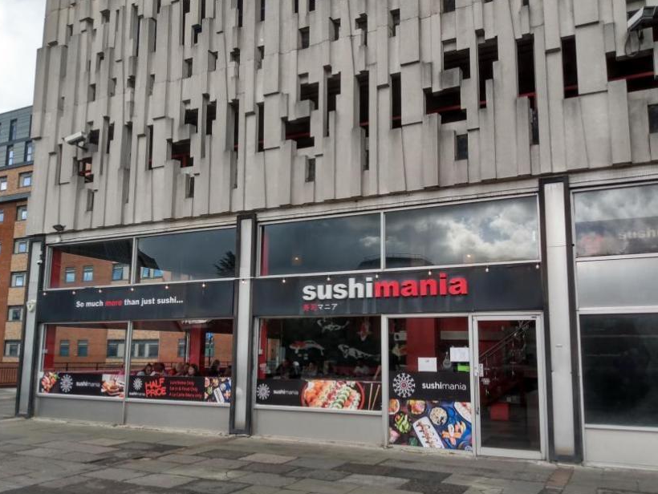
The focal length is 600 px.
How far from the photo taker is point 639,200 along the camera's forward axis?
31.5 feet

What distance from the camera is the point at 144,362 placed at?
45.7ft

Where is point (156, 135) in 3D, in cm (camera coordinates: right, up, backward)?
(-416, 268, -1444)

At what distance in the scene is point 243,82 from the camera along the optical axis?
1360 centimetres

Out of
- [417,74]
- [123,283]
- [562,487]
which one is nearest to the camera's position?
[562,487]

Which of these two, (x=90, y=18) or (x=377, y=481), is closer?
(x=377, y=481)

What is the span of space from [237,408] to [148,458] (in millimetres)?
2618

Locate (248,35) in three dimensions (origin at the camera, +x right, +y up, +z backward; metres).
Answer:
(-1.84, 4.83, -13.73)

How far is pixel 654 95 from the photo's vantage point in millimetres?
9556

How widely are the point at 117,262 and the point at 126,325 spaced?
1634 mm

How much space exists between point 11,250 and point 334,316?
51.0 meters

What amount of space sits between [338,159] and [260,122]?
2522 mm

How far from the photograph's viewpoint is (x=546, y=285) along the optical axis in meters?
9.93

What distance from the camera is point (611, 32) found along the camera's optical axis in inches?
395

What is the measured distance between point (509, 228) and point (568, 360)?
245 centimetres

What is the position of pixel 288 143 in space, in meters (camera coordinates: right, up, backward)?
(-0.85, 2.18, -12.54)

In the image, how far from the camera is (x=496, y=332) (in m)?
10.4

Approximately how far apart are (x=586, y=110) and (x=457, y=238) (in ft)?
9.85

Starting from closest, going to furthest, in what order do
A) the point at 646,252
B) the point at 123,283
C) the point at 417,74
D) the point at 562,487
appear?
the point at 562,487
the point at 646,252
the point at 417,74
the point at 123,283

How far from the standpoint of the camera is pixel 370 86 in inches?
471

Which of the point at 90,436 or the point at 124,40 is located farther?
the point at 124,40

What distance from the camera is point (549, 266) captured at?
9.93 metres

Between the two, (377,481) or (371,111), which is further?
(371,111)
